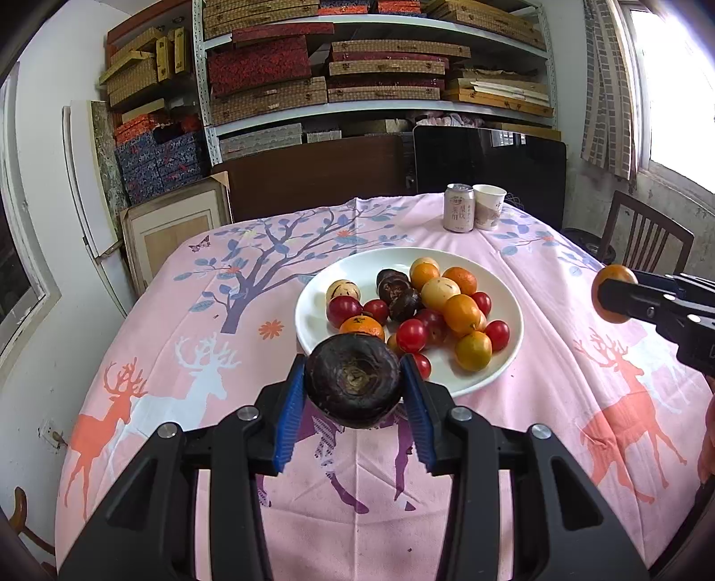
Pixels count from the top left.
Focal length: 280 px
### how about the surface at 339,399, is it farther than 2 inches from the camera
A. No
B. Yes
B

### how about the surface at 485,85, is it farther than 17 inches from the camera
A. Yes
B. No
A

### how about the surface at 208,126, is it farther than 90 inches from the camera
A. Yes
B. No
B

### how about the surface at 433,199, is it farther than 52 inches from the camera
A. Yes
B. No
B

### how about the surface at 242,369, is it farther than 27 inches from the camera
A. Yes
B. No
B

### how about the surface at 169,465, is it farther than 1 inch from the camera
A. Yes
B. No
A

